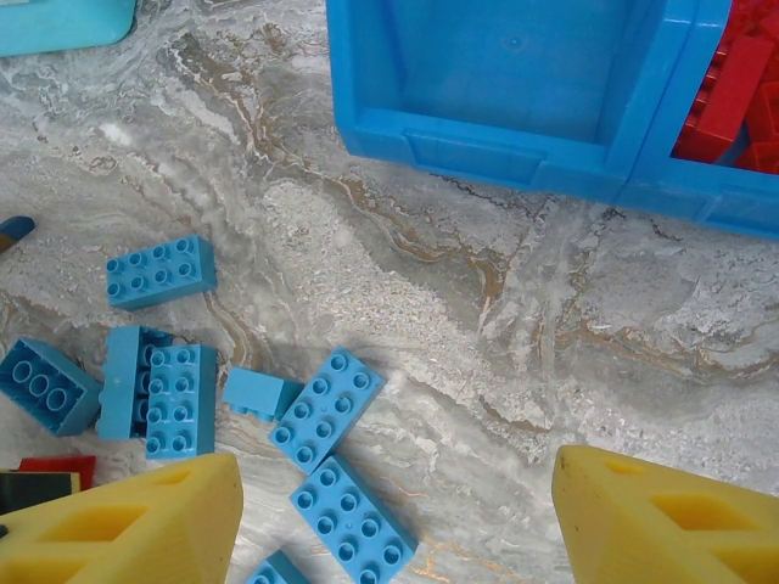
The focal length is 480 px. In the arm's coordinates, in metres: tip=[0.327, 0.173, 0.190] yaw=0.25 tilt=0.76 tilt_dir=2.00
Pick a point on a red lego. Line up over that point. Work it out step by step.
Red lego: at (718, 112)
Where the gripper would land: (452, 452)
Error right in the picture ≈ 0.150 m
Error up in the picture ≈ 0.165 m
Picture right, in the arm's axes = (cos(yaw), sin(yaw)) = (cos(0.25), sin(0.25)) = (0.969, 0.247)
Picture up, in the arm's axes = (-sin(yaw), cos(yaw)) = (-0.247, 0.969)
Move = error right × picture right + error up × picture up = 0.150 × (0.969, 0.247) + 0.165 × (-0.247, 0.969) = (0.105, 0.197) m
New position = tip + move = (0.327, 0.173) + (0.105, 0.197) = (0.432, 0.370) m
Distance to move = √(0.105² + 0.197²) = 0.223 m
Lined up to begin with (within 0.02 m)? 0.223 ≥ 0.02, so no
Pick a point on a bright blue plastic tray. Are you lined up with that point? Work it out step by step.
Bright blue plastic tray: at (33, 24)
Where the gripper would land: (452, 452)
Error right in the picture ≈ -0.286 m
Error up in the picture ≈ 0.305 m
Picture right, in the arm's axes = (cos(yaw), sin(yaw)) = (cos(0.25), sin(0.25)) = (0.969, 0.247)
Picture up, in the arm's axes = (-sin(yaw), cos(yaw)) = (-0.247, 0.969)
Move = error right × picture right + error up × picture up = -0.286 × (0.969, 0.247) + 0.305 × (-0.247, 0.969) = (-0.352, 0.225) m
New position = tip + move = (0.327, 0.173) + (-0.352, 0.225) = (-0.025, 0.398) m
Distance to move = √((-0.352)² + 0.225²) = 0.418 m
Lined up (within 0.02 m)? 0.418 ≥ 0.02, so no
